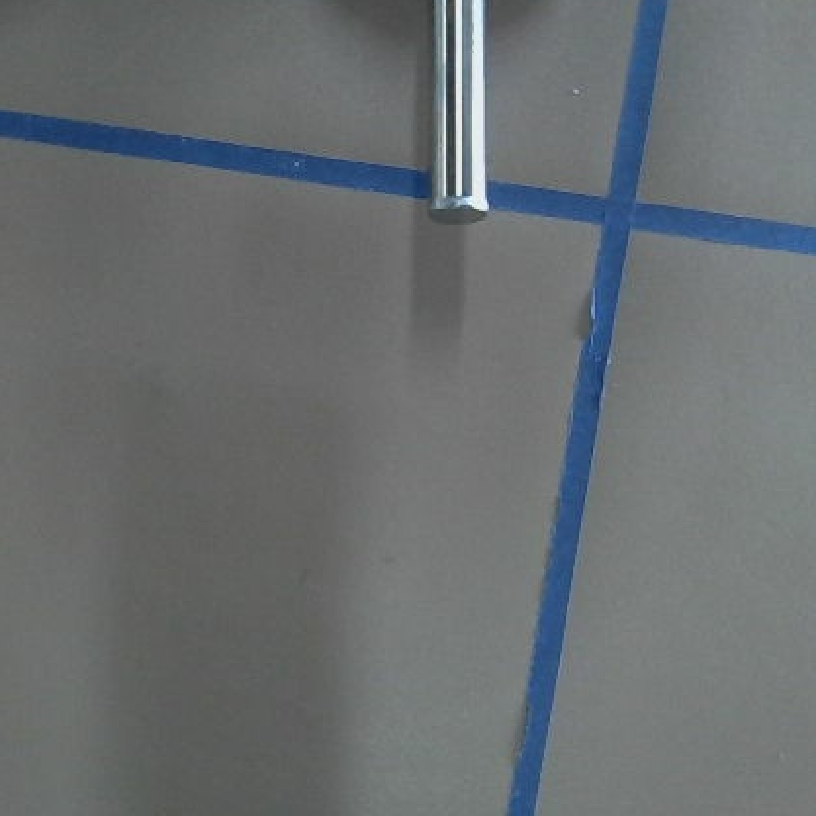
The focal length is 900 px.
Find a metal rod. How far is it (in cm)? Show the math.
Pixel: (454, 194)
Edges: (435, 67), (484, 67)
Apparent size = 484 - 435 = 49 px
Physical size ≈ 1.5 cm
Depth = focal length * physical size / apparent size = 900 * 1.5 / 49 = 27.6 cm
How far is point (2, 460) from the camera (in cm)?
34.3
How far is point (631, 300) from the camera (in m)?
0.330
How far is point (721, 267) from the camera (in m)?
0.328
